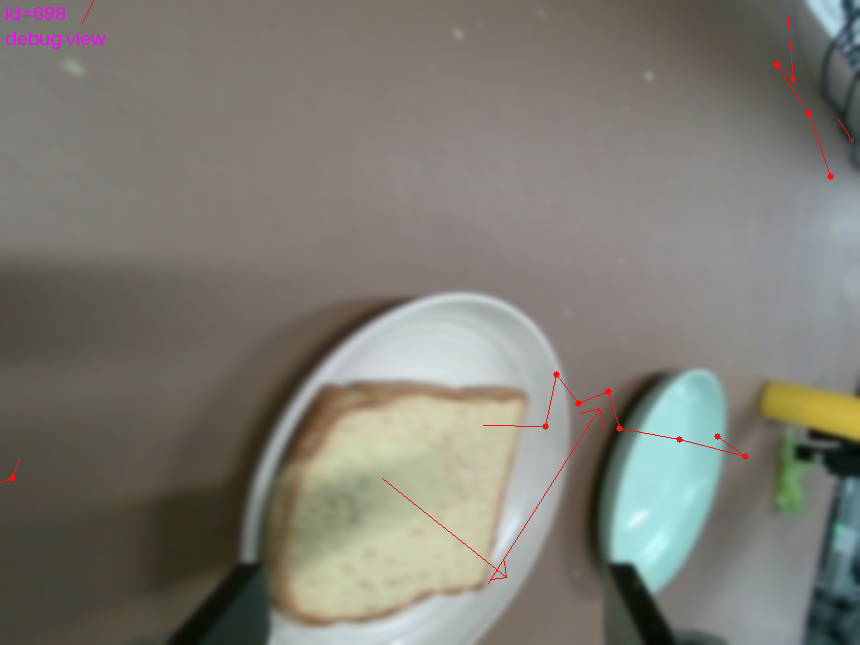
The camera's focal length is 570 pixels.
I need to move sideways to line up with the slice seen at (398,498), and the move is 2.5 cm left.
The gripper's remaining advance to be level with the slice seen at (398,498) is 10.2 cm.
